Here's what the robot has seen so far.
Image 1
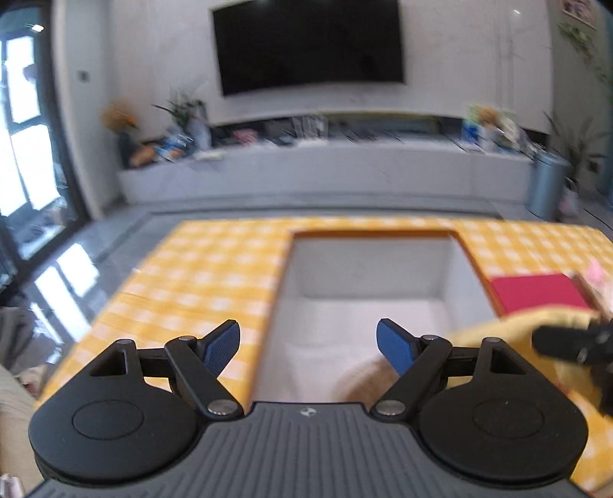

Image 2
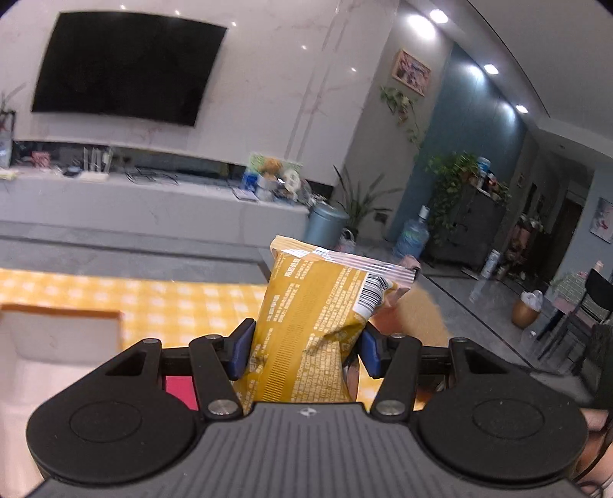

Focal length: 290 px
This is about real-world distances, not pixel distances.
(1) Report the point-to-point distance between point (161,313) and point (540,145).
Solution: 5.77 metres
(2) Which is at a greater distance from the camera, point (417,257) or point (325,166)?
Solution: point (417,257)
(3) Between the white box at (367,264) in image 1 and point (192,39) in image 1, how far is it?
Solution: 2.18 metres
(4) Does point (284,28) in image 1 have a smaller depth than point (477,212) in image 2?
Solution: yes
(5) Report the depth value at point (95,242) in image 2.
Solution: 1.33 metres
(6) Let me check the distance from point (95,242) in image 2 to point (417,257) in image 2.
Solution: 2.80 metres
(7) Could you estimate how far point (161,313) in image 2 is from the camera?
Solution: 0.52 metres
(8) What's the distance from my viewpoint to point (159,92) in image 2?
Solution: 1.37 metres
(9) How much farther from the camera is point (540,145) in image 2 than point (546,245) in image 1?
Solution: 3.09 metres
